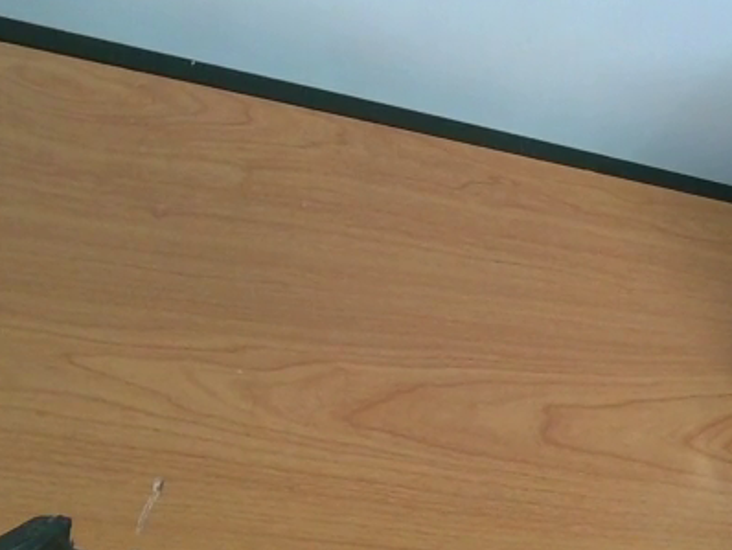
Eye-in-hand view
(1) Estimate how far from the lens the point at (65, 440) is.
Solution: 0.324 metres.
(2) Estimate how far from the lens the point at (144, 4) is.
Solution: 0.462 metres.
(3) Estimate how far from the lens the point at (532, 138) is.
Solution: 0.532 metres.
(4) Estimate how far from the lens the point at (633, 416) is.
Solution: 0.399 metres.
(5) Estimate how far from the lens the point at (306, 549) is.
Solution: 0.320 metres.
(6) Estimate how far from the lens the point at (13, 262) is.
Solution: 0.366 metres.
(7) I'd like the distance from the camera to the point at (396, 315).
Solution: 0.400 metres.
(8) Say how far the point at (144, 4) is from the point at (13, 262).
Solution: 0.192 metres.
